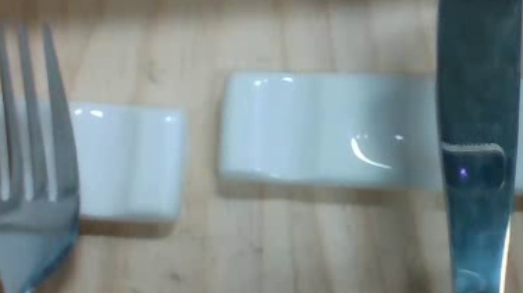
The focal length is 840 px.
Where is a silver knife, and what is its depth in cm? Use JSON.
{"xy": [481, 88], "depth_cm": 17.5}
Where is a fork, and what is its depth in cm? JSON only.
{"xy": [22, 206], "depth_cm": 23.4}
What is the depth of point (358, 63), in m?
0.256
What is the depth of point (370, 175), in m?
0.243
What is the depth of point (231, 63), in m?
0.256
